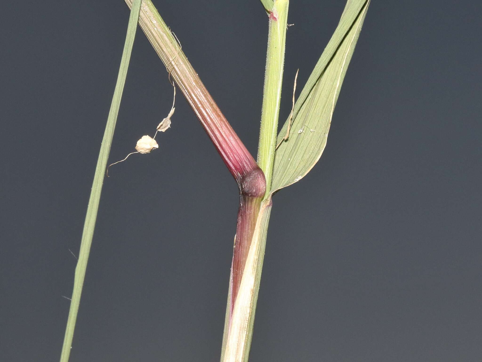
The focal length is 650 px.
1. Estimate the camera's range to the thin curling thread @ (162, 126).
0.097m
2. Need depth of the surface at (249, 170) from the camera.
0.087m
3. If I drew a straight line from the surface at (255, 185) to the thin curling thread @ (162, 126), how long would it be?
0.019m
